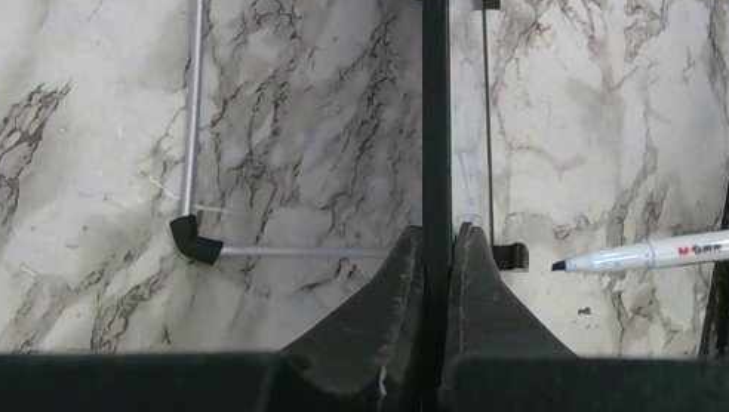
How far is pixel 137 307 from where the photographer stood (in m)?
0.283

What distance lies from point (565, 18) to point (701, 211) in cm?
16.5

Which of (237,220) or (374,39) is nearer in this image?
(237,220)

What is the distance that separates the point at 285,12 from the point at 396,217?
12.0cm

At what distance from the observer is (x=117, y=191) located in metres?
0.291

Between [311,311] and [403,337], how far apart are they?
0.735 ft

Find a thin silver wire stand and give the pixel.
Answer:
[197,94]

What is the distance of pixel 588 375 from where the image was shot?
0.033m

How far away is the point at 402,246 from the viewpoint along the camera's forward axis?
0.414 ft

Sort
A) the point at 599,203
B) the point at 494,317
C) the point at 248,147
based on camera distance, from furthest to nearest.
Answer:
the point at 599,203
the point at 248,147
the point at 494,317

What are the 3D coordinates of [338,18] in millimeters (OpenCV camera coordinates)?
(-13, -101, 348)

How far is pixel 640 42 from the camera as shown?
43.6 cm

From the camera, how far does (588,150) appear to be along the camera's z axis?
0.393 metres

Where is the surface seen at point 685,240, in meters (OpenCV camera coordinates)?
(0.106, 0.012, 0.201)

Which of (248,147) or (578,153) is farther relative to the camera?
(578,153)

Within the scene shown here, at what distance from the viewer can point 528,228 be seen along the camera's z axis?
14.22 inches

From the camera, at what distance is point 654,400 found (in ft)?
0.104

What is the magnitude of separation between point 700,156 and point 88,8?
1.272 ft
